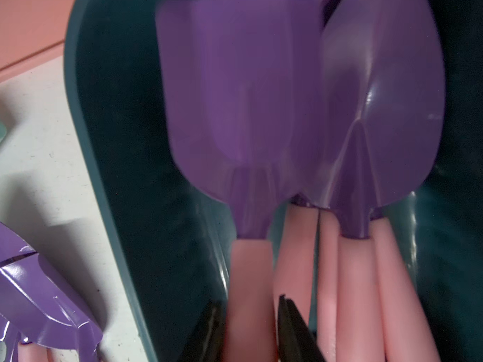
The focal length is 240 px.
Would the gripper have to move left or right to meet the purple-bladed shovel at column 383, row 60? Right, I think.
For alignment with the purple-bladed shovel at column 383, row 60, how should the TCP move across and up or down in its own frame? Shift 5.6 centimeters to the right and 8.4 centimeters up.
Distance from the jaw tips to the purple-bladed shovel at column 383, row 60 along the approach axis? 4.7 centimeters.
